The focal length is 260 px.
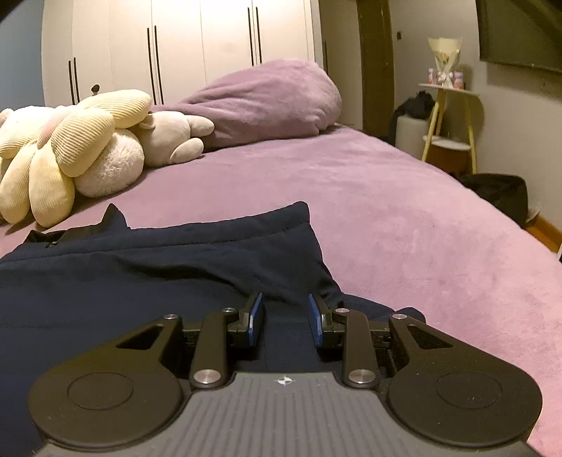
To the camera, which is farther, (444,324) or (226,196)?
(226,196)

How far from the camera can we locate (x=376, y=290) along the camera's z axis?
6.99 inches

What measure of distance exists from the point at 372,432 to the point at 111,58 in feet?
8.058

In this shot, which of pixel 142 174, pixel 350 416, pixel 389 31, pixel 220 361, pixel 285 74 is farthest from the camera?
pixel 389 31

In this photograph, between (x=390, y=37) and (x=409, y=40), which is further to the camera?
(x=390, y=37)

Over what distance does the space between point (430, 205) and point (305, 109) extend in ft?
1.539

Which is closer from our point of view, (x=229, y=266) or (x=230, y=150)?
(x=229, y=266)

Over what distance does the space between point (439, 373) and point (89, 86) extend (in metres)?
2.549

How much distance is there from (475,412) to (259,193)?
0.342 metres

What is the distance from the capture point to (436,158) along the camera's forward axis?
159.7cm

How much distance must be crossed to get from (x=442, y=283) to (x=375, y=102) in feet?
11.034

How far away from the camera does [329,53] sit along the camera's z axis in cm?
283.6

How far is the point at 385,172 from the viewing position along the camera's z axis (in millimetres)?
385

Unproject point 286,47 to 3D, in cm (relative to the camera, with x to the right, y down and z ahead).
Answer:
(0.7, -142.1, 157.8)

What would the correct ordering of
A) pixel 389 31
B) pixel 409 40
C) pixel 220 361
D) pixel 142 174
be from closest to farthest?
pixel 220 361 < pixel 142 174 < pixel 409 40 < pixel 389 31

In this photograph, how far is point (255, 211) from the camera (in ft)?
1.009

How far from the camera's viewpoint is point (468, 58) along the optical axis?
1.200 meters

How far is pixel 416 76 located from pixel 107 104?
256.4 centimetres

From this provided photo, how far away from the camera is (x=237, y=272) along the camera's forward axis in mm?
154

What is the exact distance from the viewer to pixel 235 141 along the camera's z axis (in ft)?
2.114

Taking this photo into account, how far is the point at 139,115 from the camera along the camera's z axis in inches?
19.21

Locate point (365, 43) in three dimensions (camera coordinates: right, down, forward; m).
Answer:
(1.058, -2.573, 2.643)

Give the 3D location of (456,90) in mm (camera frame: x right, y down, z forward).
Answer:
(1062, -916, 1176)
